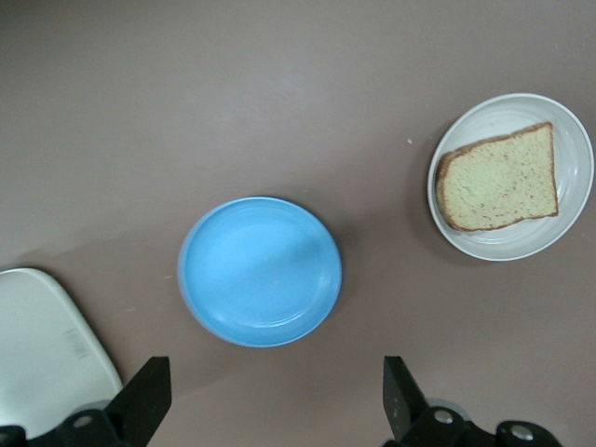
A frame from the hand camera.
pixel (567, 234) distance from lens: 46.9 cm
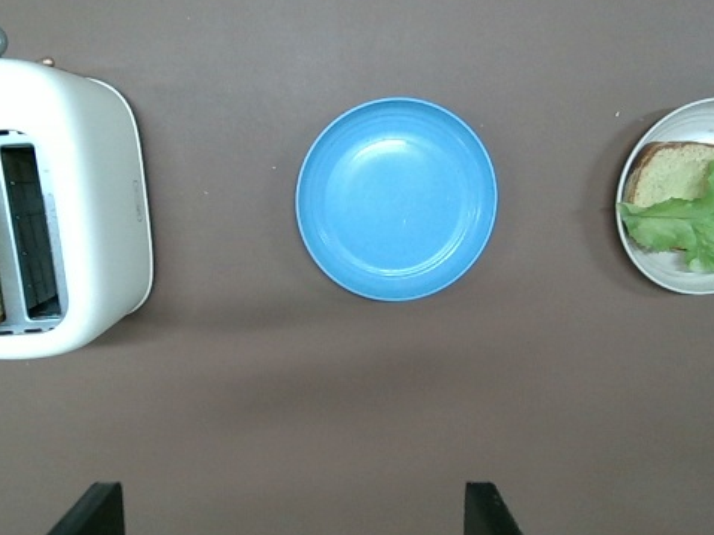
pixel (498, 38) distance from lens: 57.4 cm
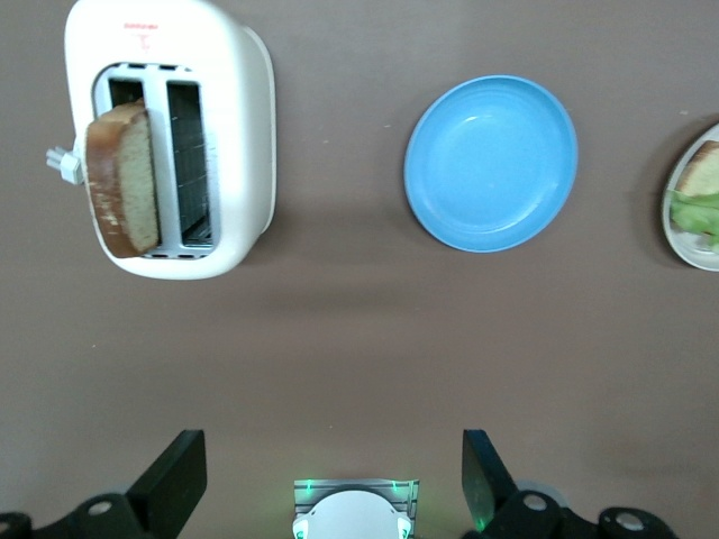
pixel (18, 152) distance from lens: 48.0 cm
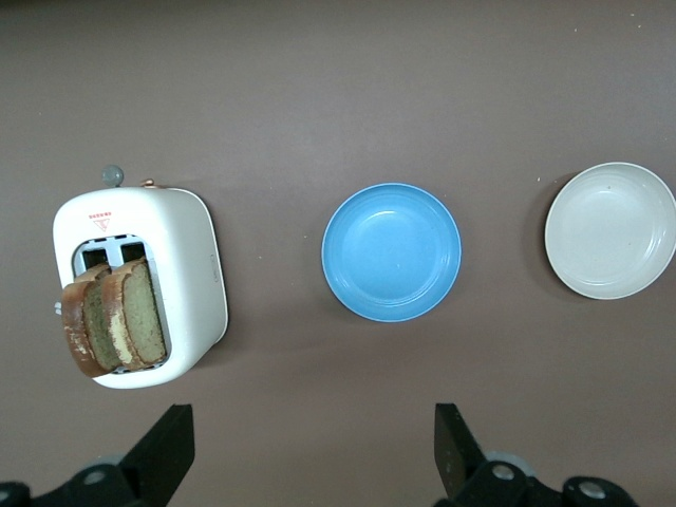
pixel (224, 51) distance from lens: 56.6 cm
